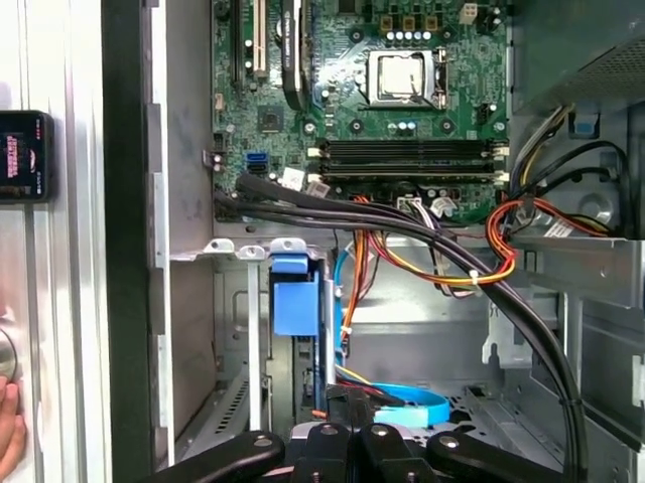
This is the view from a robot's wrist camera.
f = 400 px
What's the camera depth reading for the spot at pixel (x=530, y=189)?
about 12.6 in
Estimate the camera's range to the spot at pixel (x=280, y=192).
about 10.4 in
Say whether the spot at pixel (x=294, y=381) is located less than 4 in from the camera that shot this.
no
